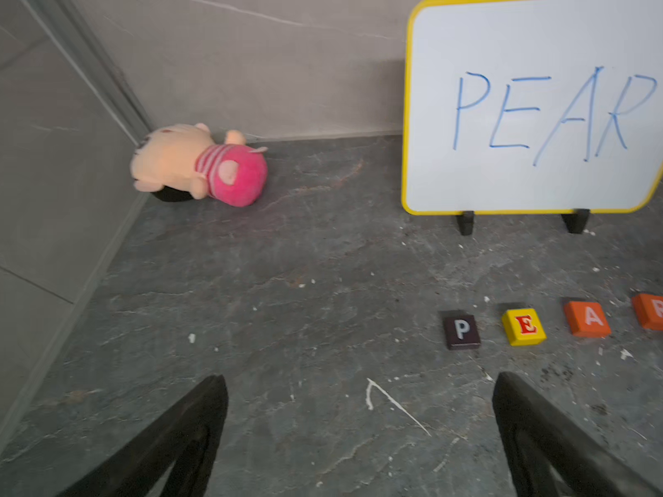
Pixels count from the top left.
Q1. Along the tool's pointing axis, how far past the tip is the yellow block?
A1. Approx. 0.152 m.

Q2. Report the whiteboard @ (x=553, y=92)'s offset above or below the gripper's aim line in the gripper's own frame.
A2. Up: 0.084 m.

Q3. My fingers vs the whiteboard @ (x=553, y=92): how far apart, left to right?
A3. Right: 0.201 m.

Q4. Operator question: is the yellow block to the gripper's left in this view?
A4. No.

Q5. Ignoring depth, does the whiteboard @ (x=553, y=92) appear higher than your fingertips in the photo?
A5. Yes.

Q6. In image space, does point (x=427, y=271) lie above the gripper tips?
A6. Yes.

